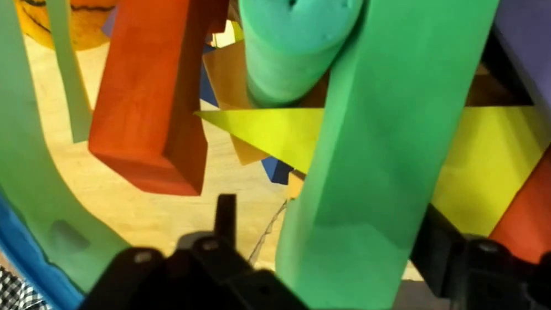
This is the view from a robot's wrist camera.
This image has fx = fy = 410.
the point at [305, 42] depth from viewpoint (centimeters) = 13
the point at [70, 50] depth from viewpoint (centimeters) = 20
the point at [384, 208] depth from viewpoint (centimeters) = 14
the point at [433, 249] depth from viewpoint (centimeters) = 14
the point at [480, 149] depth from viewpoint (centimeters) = 18
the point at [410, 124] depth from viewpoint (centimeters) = 13
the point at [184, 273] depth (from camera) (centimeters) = 11
